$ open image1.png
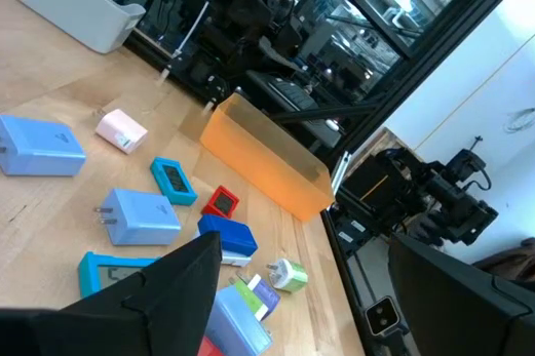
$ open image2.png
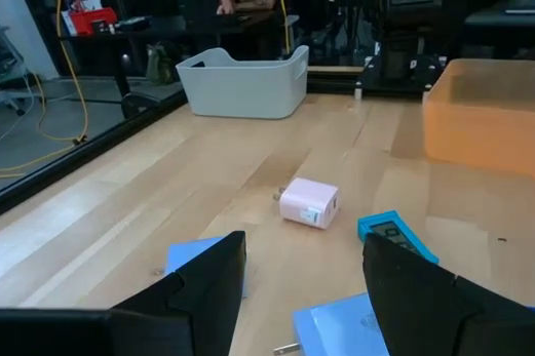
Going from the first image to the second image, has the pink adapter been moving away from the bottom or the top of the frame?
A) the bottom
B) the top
B
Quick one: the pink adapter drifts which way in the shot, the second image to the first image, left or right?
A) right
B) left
B
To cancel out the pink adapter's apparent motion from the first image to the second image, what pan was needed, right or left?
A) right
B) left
A
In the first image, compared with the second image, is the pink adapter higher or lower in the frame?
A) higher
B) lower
A
